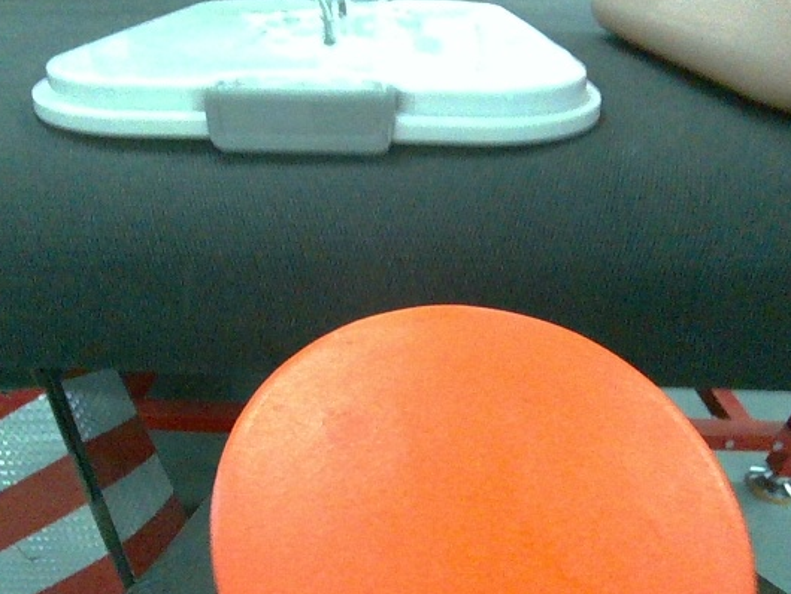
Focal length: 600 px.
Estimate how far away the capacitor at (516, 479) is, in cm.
6.5
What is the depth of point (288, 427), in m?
0.065
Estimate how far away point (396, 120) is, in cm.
21.9
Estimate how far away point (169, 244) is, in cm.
19.1
